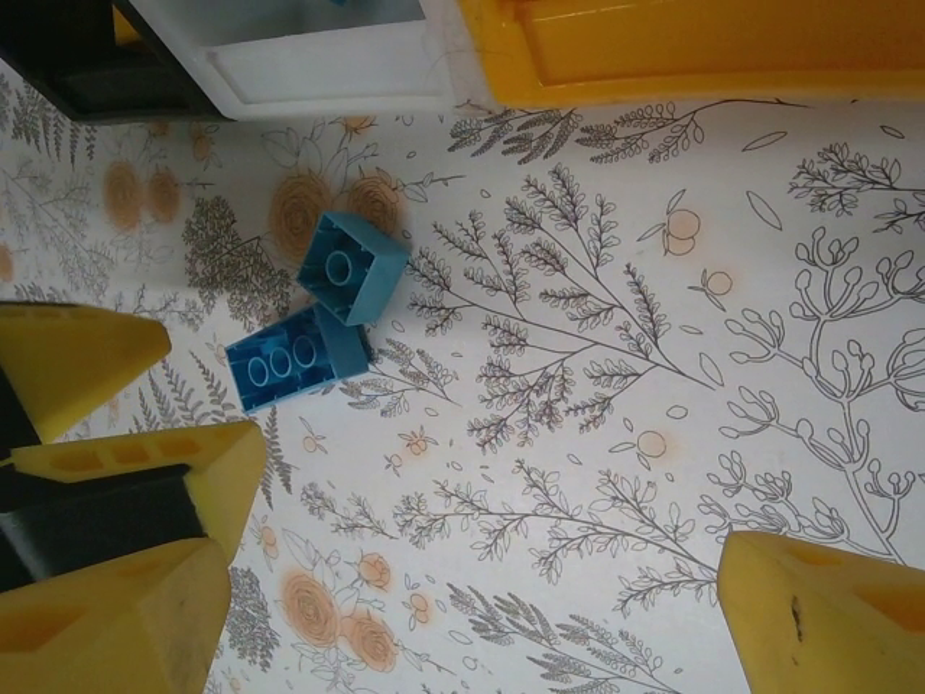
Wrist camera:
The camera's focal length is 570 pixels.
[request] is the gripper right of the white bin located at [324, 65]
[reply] yes
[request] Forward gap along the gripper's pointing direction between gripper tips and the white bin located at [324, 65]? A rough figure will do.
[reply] 13 centimeters
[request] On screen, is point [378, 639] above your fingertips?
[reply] no
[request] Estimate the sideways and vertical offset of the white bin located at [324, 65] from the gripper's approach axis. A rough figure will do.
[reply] left: 5 centimeters; up: 8 centimeters
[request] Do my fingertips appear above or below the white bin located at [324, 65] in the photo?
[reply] below
